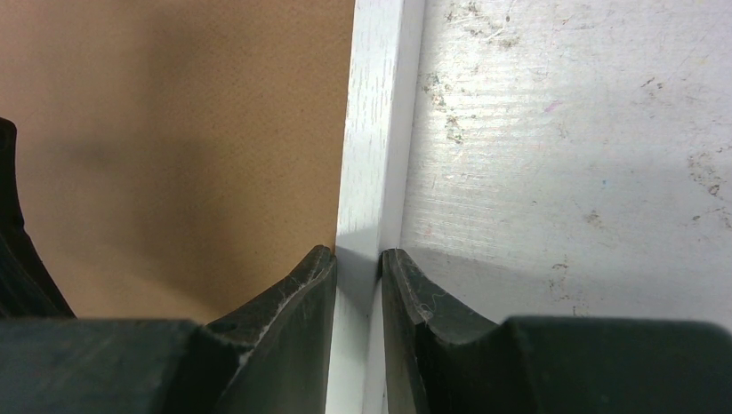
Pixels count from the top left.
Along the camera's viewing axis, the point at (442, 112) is 151mm out.
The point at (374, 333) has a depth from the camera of 152mm.
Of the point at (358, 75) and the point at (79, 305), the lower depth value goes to the point at (358, 75).
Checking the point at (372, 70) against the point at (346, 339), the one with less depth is the point at (372, 70).
